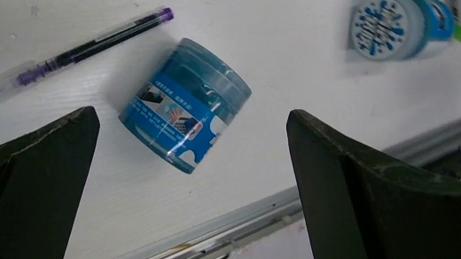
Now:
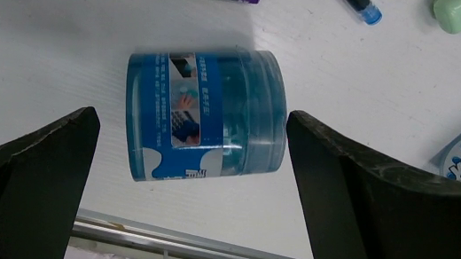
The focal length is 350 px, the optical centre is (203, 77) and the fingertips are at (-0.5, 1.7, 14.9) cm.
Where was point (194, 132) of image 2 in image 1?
[194, 122]
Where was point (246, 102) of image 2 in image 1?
[202, 80]
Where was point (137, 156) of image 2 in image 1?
[179, 162]
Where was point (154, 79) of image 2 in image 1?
[146, 119]
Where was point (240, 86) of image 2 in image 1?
[190, 74]
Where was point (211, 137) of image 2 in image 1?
[204, 115]
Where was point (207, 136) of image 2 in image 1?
[201, 117]
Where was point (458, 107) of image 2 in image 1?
[335, 3]
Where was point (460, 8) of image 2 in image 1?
out of view
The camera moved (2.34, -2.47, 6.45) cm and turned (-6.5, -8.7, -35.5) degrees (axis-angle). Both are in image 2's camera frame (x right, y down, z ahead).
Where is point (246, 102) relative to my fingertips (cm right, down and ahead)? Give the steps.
Same point in image 1: (202, 80)
Lens distortion: small
With the camera's turn undone = (202, 80) rotated by (6.5, 8.7, 35.5) degrees = (263, 57)
Parallax in y = 57 − 102 = -45 px
Pixels from centre = 57 − 77 = -20 px
Depth = (focal length × move down − pixels from centre × move ahead) ÷ parallax = (350 × (-2.47) − (-20) × 6.45) ÷ (-45) = (-864.5 − (-129)) ÷ (-45) = -735.5 ÷ (-45) = 16.3 cm
Right of the camera = (x − centre x) × depth ÷ focal length = (246 − 203) × 16.3 ÷ 350 = 2.0 cm
Down from the camera = (y − centre y) × depth ÷ focal length = (102 − 77) × 16.3 ÷ 350 = 1.2 cm
From the fingertips = (right, down, depth) − fingertips = (2.0, 1.2, 16.3) − (-0.5, 1.7, 14.9) = (2.5, -0.5, 1.4) cm
Between the fingers? maybe
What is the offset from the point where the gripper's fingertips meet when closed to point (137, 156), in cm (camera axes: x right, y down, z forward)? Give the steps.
Same point in image 1: (179, 162)
Lens distortion: small
With the camera's turn undone = (179, 162) rotated by (6.5, 8.7, 35.5) degrees = (197, 110)
Parallax in x = 197 − 137 = 60 px
Pixels from centre = 197 − 203 = -6 px
Depth = (focal length × move right − pixels from centre × move ahead) ÷ parallax = (350 × 2.34 − (-6) × 6.45) ÷ 60 = (819 − (-38.7)) ÷ 60 = 857.7 ÷ 60 = 14.3 cm
Right of the camera = (x − centre x) × depth ÷ focal length = (137 − 203) × 14.3 ÷ 350 = -2.7 cm
Down from the camera = (y − centre y) × depth ÷ focal length = (156 − 77) × 14.3 ÷ 350 = 3.2 cm
From the fingertips = (right, down, depth) − fingertips = (-2.7, 3.2, 14.3) − (-0.5, 1.7, 14.9) = (-2.2, 1.5, -0.6) cm
Between the fingers? maybe
